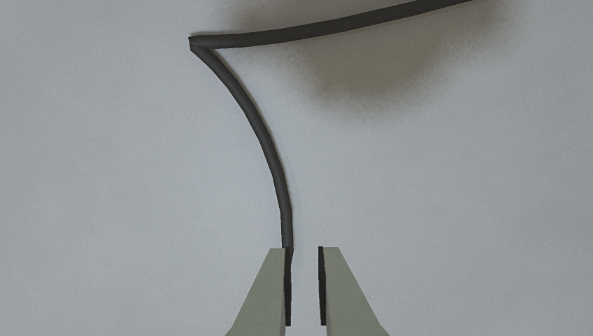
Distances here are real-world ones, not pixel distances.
I'm wondering how far pixel x=452, y=114 is from pixel x=527, y=261.

9.8 cm.

how far away is pixel x=452, y=114 from the camera in this shot

21.9 cm.

Depth reading at pixel x=515, y=159?

22.8 cm.

Not the pixel distance, the real one: how far is pixel x=229, y=290 from pixel x=515, y=159?

16.8 cm.

Is pixel x=178, y=102 set back farther from the camera than pixel x=229, y=290? (Y/N)

N.

